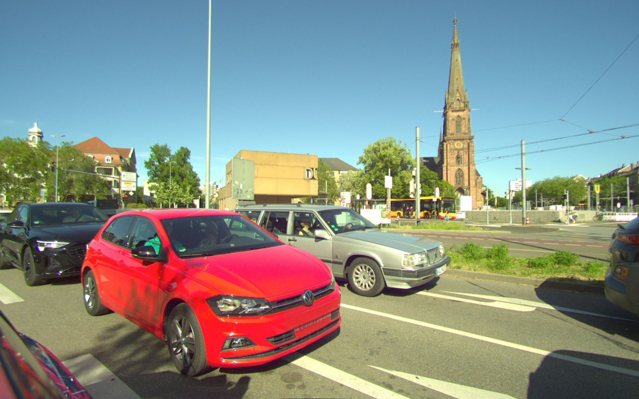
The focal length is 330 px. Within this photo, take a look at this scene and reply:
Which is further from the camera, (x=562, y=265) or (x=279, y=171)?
(x=279, y=171)

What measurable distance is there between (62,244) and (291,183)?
32.0 metres

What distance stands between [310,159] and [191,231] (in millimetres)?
34184

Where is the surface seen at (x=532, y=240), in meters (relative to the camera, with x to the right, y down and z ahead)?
(9.70, 1.84, 14.73)

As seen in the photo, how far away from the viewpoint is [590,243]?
13680 mm

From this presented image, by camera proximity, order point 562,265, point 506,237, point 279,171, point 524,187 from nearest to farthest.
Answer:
point 562,265
point 506,237
point 524,187
point 279,171

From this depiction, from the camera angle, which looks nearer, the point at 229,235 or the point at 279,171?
the point at 229,235

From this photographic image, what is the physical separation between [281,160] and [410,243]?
33294mm

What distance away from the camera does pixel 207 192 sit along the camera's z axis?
48.3 ft

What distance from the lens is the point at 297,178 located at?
38.5 metres

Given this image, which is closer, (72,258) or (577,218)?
(72,258)

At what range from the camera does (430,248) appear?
5.14 metres

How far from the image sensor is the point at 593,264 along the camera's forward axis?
763 cm

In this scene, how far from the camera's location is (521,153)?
2848 centimetres

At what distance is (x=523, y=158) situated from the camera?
2844 centimetres

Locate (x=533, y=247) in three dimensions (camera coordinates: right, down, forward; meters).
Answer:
(8.15, 1.76, 12.33)

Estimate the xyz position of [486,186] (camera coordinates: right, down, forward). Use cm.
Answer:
(1557, -108, 3008)

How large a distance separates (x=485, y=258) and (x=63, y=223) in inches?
414

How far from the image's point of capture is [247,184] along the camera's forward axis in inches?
536

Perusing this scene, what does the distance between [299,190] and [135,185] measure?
888 inches

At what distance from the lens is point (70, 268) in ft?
20.7

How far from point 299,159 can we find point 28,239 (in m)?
33.0

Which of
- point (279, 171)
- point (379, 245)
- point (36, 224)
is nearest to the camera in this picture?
point (379, 245)
